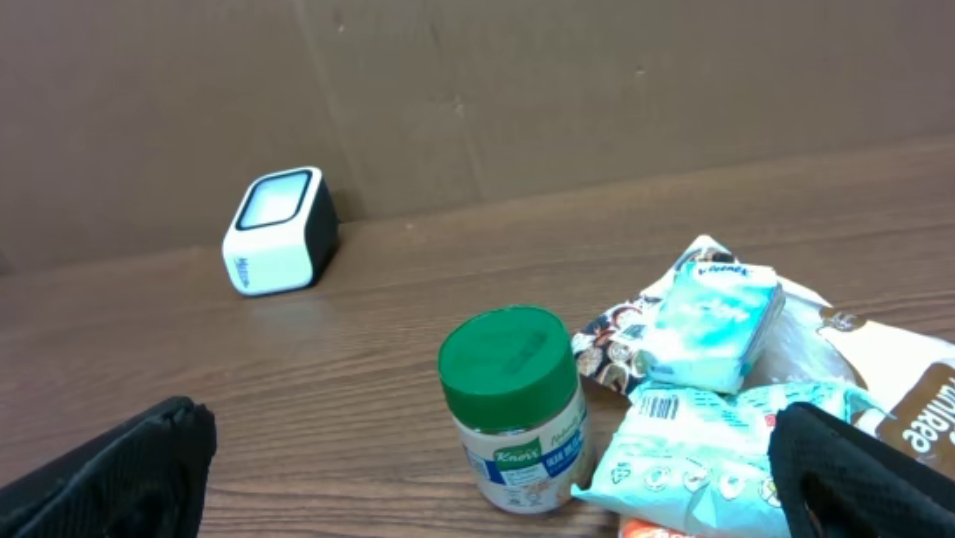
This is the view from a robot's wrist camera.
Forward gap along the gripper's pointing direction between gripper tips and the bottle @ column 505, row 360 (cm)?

14.0 cm

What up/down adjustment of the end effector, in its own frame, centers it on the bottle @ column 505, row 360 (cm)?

down by 9.6 cm

